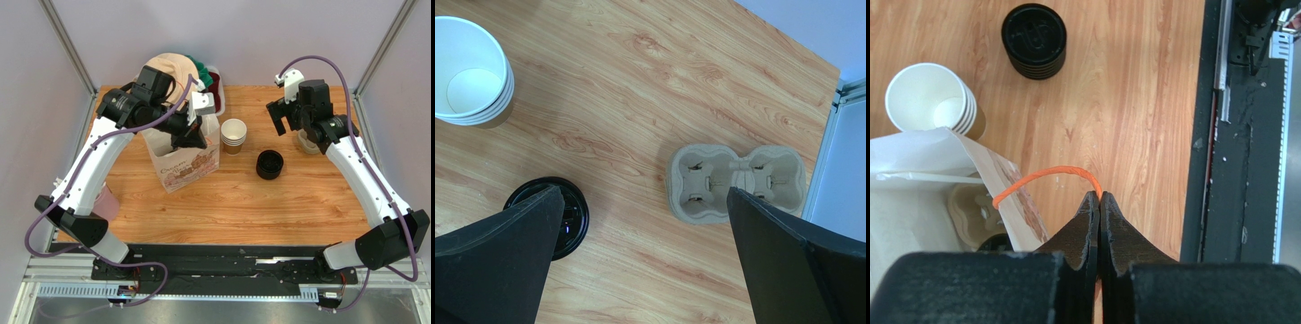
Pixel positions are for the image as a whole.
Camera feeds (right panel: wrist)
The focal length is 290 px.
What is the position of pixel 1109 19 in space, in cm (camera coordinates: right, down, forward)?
(4.2, -24.2, 49.6)

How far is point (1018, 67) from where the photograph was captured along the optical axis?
43.3 cm

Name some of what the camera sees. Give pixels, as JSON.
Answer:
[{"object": "pulp tray", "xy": [968, 216]}]

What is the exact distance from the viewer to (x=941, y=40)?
48.5 cm

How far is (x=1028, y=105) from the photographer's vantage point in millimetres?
478

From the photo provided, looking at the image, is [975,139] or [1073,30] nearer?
[975,139]

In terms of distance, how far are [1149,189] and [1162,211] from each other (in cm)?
4.1

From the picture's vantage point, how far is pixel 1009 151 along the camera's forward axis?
471mm

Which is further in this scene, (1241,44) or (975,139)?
(1241,44)

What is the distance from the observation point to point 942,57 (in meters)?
0.482

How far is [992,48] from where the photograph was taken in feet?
1.594

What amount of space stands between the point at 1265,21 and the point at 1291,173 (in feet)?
0.855

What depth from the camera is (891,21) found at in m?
0.485

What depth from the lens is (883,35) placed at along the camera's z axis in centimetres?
48.2

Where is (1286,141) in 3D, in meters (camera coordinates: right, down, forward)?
(0.344, -0.036, 0.478)

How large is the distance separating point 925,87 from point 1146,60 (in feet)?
1.101

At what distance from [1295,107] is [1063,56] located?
0.405m
